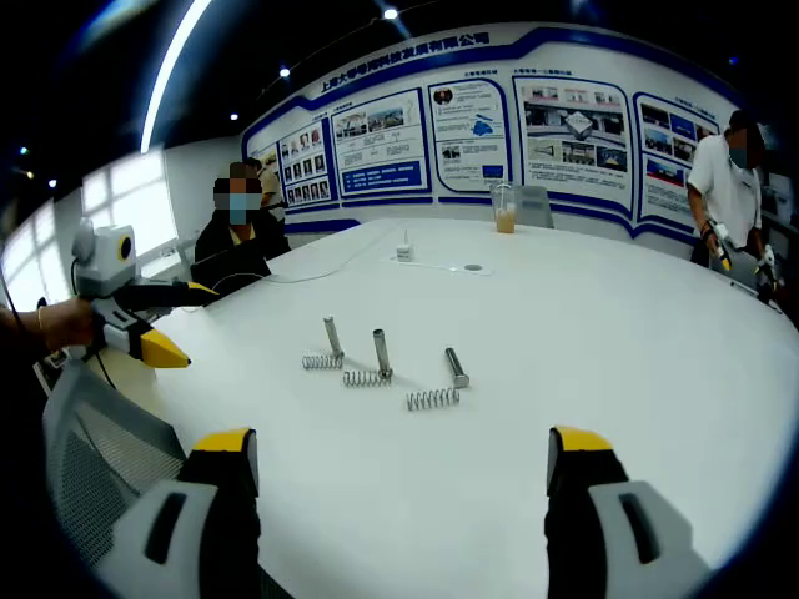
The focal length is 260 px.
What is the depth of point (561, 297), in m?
0.413
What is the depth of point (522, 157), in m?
1.707
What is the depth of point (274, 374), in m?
0.304
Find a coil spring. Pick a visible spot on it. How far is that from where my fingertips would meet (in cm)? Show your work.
Where the fingertips would meet: at (411, 428), depth ≈ 12.5 cm
Coil spring: at (442, 398), depth ≈ 24.6 cm
Ahead = object depth − fingertip depth = 24.6 − 12.5 = 12.1 cm
Right of the fingertips ≈ 3.4 cm
Down from the fingertips ≈ 2.7 cm
Straight-line distance = √(ahead² + right² + down²) = √(12.1² + 3.4² + 2.7²) = 12.9 cm
